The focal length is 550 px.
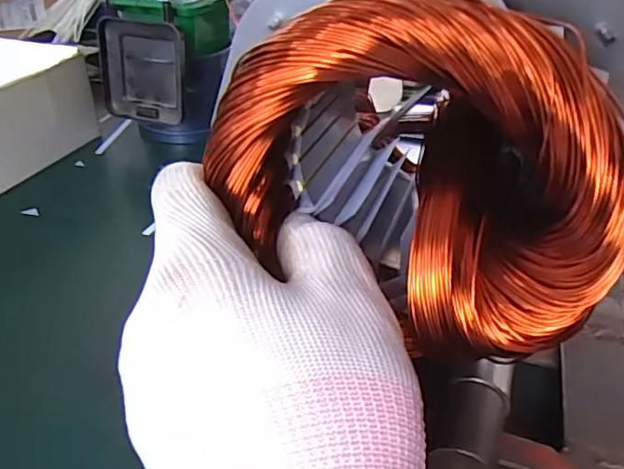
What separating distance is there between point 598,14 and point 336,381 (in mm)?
115

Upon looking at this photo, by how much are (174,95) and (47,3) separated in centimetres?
42.0

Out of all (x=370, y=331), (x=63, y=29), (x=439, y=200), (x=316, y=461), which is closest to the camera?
(x=316, y=461)

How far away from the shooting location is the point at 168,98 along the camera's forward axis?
0.463m

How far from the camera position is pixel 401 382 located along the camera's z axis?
0.138 meters

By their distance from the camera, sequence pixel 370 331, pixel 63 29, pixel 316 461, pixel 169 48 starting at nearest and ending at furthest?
1. pixel 316 461
2. pixel 370 331
3. pixel 169 48
4. pixel 63 29

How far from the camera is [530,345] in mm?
151

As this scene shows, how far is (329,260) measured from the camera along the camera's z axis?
0.521ft

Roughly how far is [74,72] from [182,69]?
9.9 cm

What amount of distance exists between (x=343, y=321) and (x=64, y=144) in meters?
0.414

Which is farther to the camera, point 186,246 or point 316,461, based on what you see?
point 186,246

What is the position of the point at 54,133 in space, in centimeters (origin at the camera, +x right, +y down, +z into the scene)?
(-22.0, -8.6, 45.6)

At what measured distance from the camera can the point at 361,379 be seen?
13.2cm

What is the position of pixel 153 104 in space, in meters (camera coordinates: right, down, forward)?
(-0.137, -0.112, 0.469)

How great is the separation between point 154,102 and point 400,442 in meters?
0.409

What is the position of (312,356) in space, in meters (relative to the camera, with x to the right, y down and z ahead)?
(0.000, 0.029, 0.131)

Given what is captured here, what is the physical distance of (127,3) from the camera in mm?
433

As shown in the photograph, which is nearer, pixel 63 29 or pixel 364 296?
pixel 364 296

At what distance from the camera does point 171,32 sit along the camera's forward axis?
0.436 m

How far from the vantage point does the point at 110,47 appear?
46.2 centimetres

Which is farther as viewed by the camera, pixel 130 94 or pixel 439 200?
pixel 130 94

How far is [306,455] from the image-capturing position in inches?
4.70

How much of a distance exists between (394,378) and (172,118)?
379 millimetres
